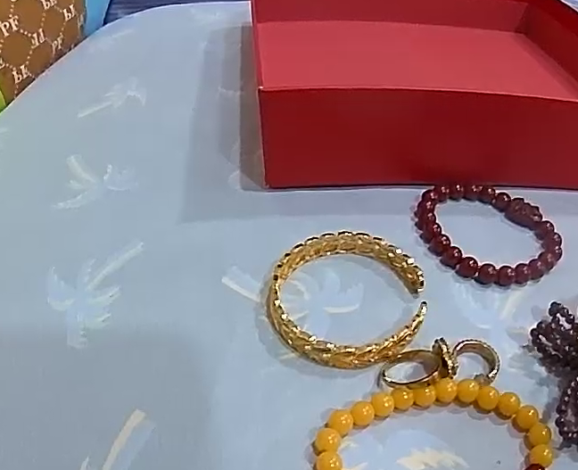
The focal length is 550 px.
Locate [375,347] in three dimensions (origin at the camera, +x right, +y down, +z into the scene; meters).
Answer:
(0.028, 0.036, 0.175)

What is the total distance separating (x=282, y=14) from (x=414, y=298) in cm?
30.1

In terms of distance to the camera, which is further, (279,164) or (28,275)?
(279,164)

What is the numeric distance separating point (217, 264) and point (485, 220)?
0.388ft

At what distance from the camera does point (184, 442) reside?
6.04 inches

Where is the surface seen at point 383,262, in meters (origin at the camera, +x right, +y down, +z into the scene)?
(0.037, 0.010, 0.212)

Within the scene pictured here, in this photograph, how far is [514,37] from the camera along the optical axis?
0.42 meters

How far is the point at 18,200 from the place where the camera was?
249mm

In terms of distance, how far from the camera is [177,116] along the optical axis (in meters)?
0.30

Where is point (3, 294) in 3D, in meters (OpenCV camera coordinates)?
(-0.115, 0.021, 0.200)

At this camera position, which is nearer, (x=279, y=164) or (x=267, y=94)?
(x=267, y=94)

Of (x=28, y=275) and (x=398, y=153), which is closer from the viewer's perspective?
(x=28, y=275)

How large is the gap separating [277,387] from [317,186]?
0.11 metres

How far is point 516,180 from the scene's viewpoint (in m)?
0.25

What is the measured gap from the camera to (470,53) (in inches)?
15.01

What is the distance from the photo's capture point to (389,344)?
177 millimetres

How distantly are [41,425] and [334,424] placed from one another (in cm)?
9.4

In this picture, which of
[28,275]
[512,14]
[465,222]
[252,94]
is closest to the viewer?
[28,275]

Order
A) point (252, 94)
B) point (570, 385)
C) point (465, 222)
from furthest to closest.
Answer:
point (252, 94) → point (465, 222) → point (570, 385)

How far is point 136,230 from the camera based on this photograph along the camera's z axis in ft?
0.75

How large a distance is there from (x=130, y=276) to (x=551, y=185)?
200 millimetres

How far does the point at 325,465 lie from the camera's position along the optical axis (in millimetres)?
145

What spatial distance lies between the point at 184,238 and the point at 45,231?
0.07 m
